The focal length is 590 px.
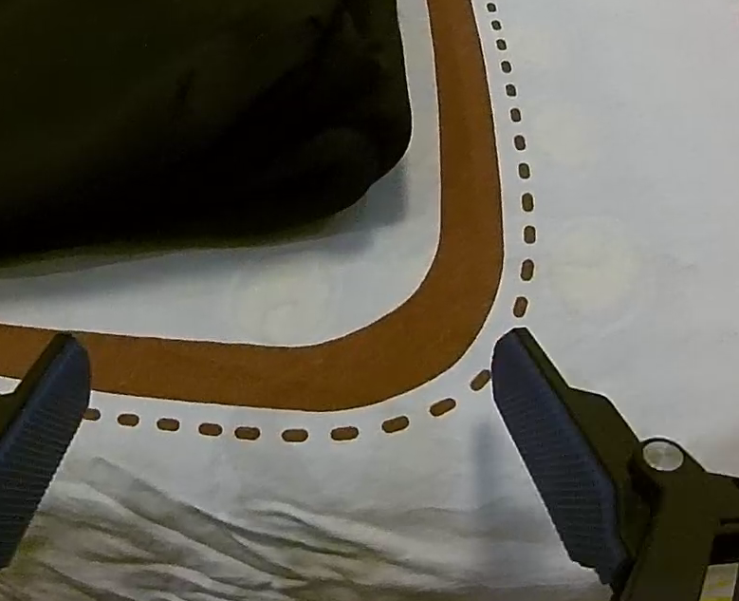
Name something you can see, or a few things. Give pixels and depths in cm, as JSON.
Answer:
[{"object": "sheet", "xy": [624, 156], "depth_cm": 17.8}]

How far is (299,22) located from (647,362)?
0.134 metres

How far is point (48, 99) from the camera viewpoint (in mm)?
165

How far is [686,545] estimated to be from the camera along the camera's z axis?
66 millimetres

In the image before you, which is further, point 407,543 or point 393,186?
point 393,186

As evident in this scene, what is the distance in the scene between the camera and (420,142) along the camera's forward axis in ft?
0.623

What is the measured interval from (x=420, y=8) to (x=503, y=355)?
0.546 ft

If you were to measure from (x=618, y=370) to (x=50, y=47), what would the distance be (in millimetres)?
215

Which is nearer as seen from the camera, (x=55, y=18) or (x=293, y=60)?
(x=293, y=60)

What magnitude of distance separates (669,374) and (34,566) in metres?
0.196

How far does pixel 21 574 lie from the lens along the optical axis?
155 millimetres

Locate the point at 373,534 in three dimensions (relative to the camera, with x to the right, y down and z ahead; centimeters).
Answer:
(0.2, 5.9, 13.9)

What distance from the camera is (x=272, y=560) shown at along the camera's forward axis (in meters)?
0.141

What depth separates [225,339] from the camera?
16.5 centimetres

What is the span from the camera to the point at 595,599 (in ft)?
0.419

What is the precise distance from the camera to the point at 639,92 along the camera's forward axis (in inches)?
7.47

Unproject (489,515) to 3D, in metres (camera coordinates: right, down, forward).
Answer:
(0.030, 0.054, 0.137)

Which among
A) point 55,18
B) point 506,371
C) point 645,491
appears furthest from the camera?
point 55,18
